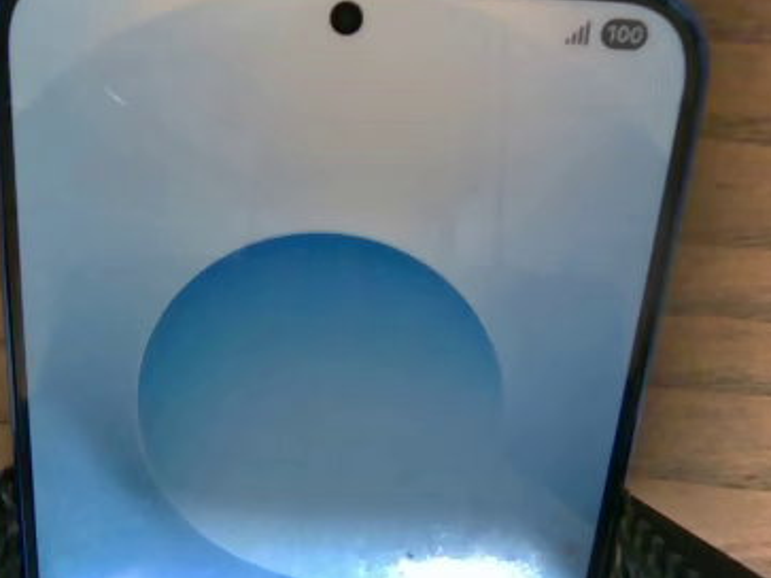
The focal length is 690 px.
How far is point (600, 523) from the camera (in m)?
0.086
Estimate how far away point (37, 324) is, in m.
0.079
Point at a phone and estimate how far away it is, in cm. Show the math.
Location: (343, 160)
Opposite edges: (7, 311), (657, 311)
Span in pixels = 657 − 7 = 650 px
Physical span ≈ 7.4 cm
Distance = focal length × physical span ÷ span in pixels = 690 × 7.4 ÷ 650 = 7.9 cm
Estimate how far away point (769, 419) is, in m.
0.090
